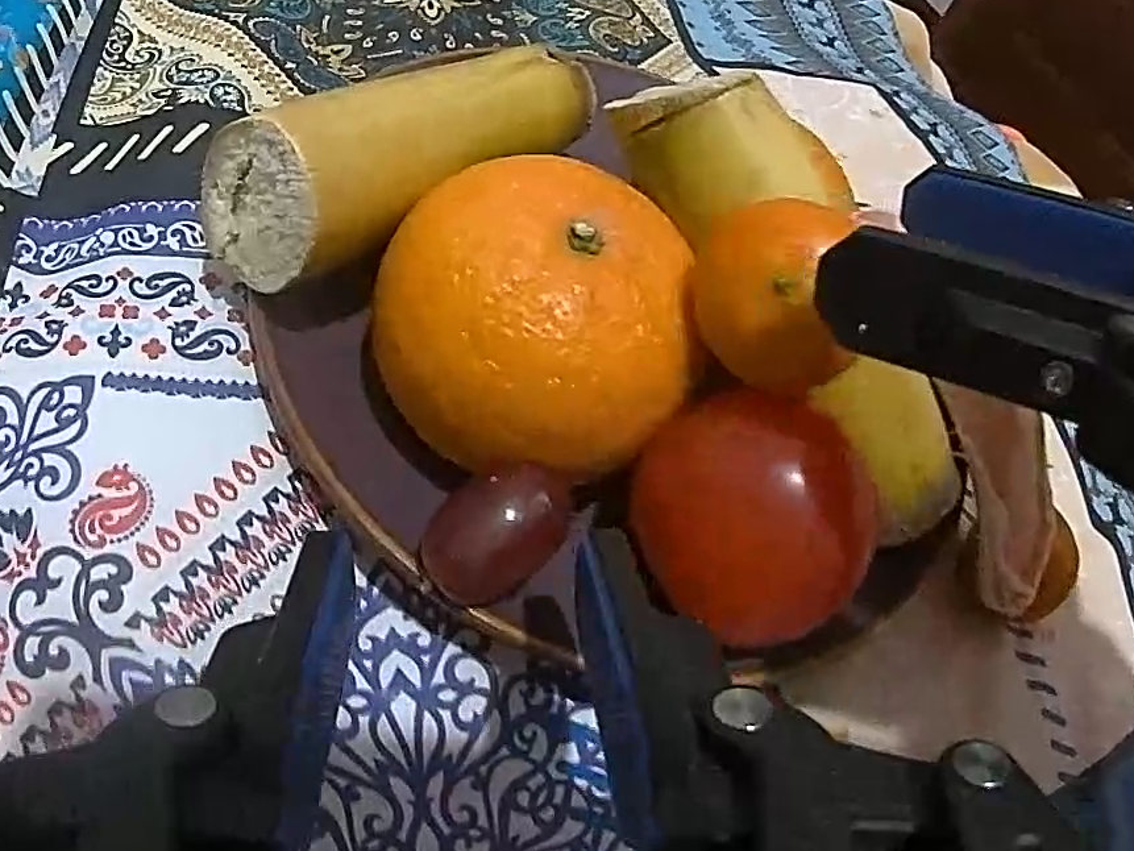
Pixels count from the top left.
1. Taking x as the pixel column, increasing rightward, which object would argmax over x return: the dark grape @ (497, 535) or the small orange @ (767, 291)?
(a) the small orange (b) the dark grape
(a)
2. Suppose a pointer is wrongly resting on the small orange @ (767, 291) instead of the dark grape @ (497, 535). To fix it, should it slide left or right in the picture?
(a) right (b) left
(b)
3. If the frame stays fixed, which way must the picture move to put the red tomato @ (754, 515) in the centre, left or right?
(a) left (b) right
(a)
